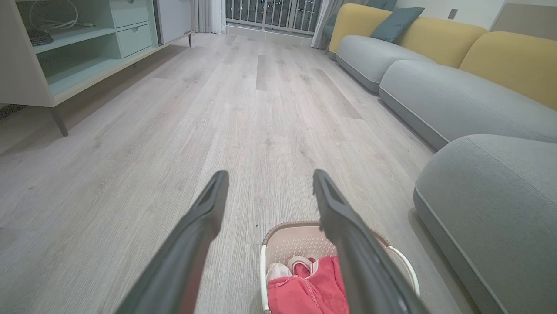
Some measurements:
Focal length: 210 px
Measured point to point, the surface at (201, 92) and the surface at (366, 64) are 1.52 m apart.
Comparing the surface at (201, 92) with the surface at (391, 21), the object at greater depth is the surface at (391, 21).
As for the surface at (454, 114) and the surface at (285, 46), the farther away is the surface at (285, 46).
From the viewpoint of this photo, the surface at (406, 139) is 1.28 m away.
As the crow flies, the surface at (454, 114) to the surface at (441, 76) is 0.33 m.
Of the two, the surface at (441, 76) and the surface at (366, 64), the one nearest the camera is the surface at (441, 76).
